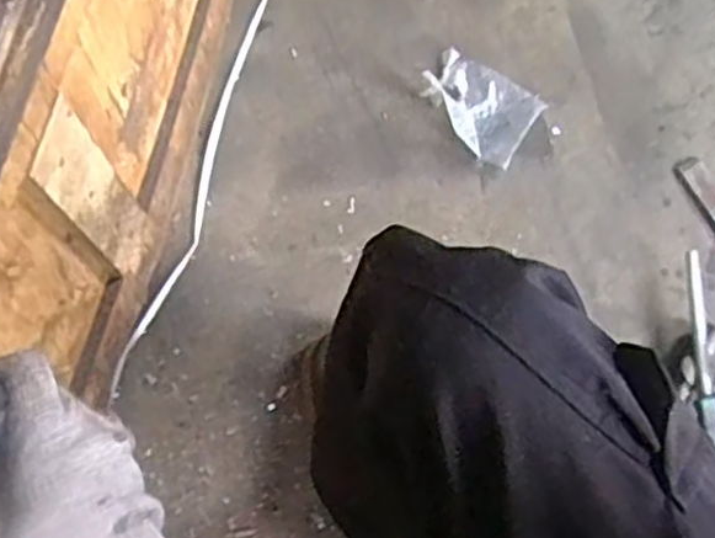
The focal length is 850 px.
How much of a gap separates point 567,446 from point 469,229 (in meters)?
0.530

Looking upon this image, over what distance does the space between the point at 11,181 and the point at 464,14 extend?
0.570 meters

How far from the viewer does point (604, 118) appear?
915 mm

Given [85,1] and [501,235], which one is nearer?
[85,1]

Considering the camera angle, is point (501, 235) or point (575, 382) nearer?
point (575, 382)

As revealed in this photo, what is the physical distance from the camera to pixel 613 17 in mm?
951

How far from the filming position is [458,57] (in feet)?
3.059

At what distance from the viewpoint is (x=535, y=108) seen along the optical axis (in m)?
0.908

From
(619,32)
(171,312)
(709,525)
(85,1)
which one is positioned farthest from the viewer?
(619,32)

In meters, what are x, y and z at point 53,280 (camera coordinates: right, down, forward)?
(-0.239, 0.009, 0.685)

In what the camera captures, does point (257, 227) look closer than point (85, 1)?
No

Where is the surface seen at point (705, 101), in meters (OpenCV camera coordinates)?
(0.375, -0.180, 0.909)

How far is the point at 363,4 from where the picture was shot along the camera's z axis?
3.166 ft

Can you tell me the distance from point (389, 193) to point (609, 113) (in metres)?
0.256

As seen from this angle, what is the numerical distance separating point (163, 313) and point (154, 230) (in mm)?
83

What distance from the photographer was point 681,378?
802mm

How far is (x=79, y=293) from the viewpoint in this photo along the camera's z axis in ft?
2.419

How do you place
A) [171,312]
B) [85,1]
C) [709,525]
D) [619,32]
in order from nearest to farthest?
1. [709,525]
2. [85,1]
3. [171,312]
4. [619,32]

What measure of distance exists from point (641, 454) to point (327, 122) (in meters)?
0.619

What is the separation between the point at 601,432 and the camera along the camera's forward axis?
14.40 inches

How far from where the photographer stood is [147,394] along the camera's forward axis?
828mm

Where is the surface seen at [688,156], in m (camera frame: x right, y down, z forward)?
(0.346, -0.117, 0.881)

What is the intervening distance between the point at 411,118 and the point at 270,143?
0.498 feet
